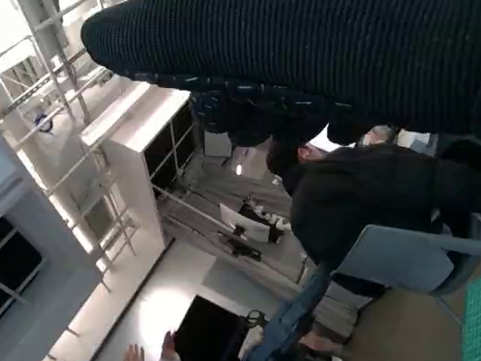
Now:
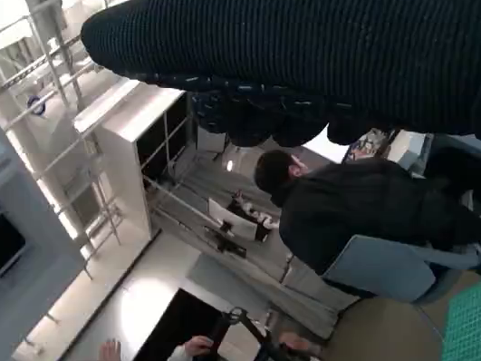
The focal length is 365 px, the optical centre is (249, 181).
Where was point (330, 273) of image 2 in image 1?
[344, 266]
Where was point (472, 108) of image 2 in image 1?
on the gripper
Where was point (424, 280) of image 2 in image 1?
[442, 269]
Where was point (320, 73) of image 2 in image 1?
on the gripper
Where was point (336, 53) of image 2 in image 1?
on the gripper
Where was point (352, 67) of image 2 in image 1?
on the gripper
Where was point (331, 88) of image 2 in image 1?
on the gripper
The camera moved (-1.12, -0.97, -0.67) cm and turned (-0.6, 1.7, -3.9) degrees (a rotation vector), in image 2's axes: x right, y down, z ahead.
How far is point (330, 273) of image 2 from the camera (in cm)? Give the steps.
Match in image 1: (344, 266)
Lens distortion: small
With the camera's turn undone = (344, 266) rotated by (0.6, -1.7, 3.9) degrees = (327, 267)
Parallax in y = 267 - 273 = -6 px, too small to triangulate
Depth by eye ≈ 112.9 cm
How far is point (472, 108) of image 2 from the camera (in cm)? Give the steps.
Match in image 1: it moves with the camera, so can't triangulate
Depth by eye ≈ 6.3 cm
